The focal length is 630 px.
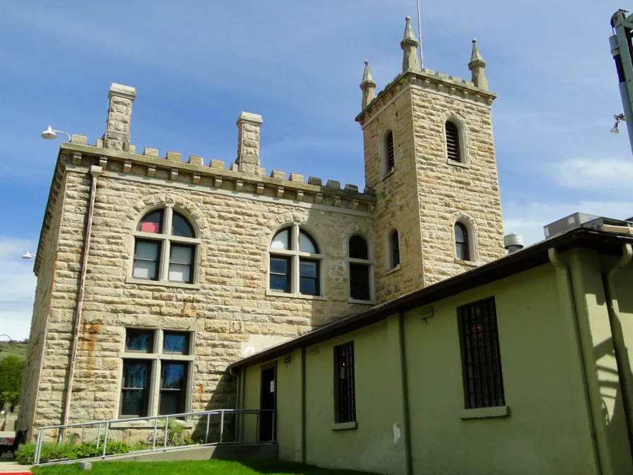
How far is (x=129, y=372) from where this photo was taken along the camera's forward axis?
58.2 feet

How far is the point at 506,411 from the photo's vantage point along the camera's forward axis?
906 centimetres

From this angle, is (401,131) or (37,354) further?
(401,131)

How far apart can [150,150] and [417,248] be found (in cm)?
893

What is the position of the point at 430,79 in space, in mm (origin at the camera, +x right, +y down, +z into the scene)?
(3985, -5520, 21700)

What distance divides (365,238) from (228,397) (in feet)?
24.1

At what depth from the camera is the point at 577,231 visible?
26.1ft

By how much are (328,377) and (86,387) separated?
6.97 metres

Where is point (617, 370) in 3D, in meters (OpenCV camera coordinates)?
(3.93, 1.74, 8.06)

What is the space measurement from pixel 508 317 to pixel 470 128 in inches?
551

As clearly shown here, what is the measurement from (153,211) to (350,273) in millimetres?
6873

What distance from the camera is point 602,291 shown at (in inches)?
331

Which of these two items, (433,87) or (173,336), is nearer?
(173,336)

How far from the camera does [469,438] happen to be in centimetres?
977

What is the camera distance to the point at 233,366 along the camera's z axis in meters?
18.3

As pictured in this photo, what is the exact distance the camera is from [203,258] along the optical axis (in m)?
19.4

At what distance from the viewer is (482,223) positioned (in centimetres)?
2118

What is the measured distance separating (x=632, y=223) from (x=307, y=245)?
11.5 m

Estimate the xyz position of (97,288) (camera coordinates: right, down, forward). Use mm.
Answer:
(-6171, 1435, 17850)

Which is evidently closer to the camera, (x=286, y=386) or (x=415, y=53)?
(x=286, y=386)

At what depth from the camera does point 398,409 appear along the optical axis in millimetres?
11524
